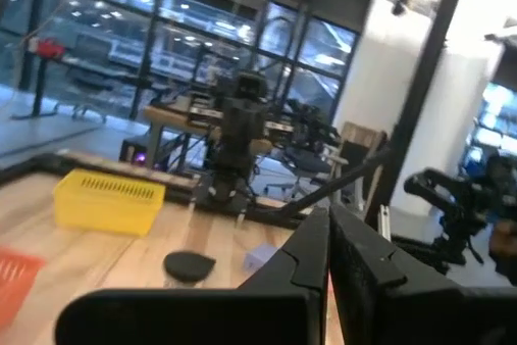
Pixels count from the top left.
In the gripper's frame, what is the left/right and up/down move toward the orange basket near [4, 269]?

11.8 inches left / 5.9 inches down.

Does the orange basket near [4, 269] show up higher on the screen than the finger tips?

No.

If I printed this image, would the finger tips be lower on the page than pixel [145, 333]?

No.

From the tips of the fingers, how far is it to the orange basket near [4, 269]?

14.7 inches.

